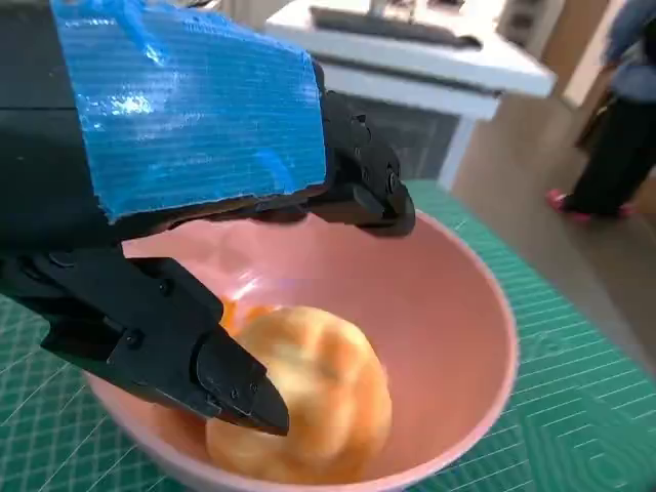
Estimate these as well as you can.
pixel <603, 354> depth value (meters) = 0.3
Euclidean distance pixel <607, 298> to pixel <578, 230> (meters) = 0.5
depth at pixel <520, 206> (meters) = 2.2
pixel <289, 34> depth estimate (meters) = 1.0
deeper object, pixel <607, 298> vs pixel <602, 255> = pixel <602, 255>
